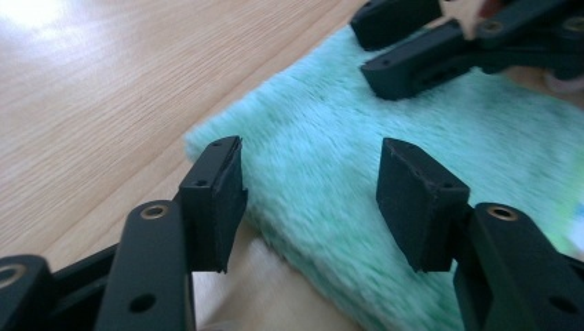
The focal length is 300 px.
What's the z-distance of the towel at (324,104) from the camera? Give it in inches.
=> 5.0 in
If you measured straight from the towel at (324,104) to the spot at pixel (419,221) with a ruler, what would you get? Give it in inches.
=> 2.7 in
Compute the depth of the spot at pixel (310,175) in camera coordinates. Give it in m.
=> 0.102 m
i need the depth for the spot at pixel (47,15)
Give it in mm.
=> 167 mm
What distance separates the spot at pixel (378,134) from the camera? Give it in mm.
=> 116 mm
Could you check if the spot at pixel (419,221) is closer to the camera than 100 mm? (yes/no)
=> Yes
